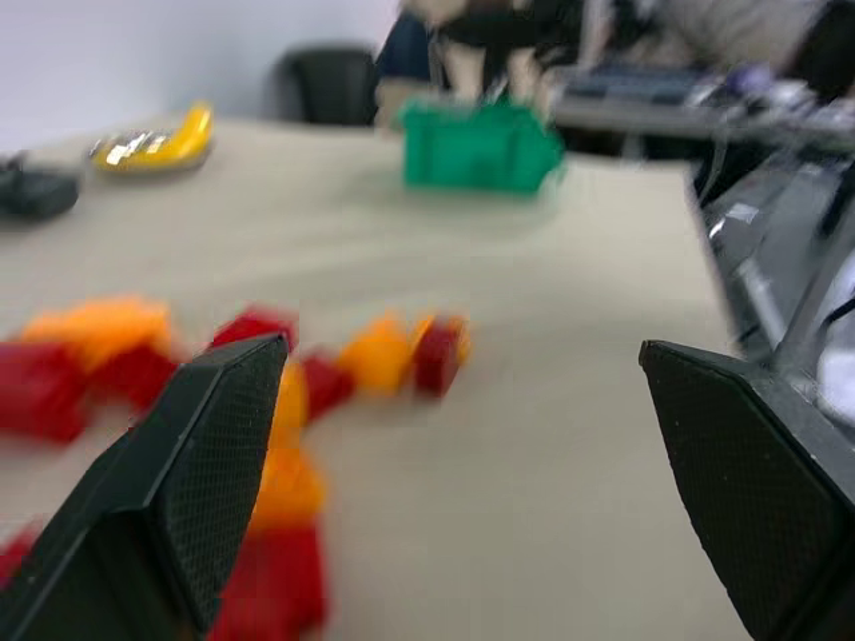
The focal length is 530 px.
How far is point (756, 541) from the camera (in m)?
0.068
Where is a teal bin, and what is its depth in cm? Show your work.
Position in the image: (494, 147)
Endpoints: (405, 148), (563, 148)
Size in pixels = 563 − 405 = 158 px
Real size ≈ 15.5 cm
Distance from the camera = focal length × real size ÷ size in pixels = 530 × 15.5 ÷ 158 = 52.0 cm
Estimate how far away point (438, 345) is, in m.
0.266
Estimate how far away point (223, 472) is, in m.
0.071
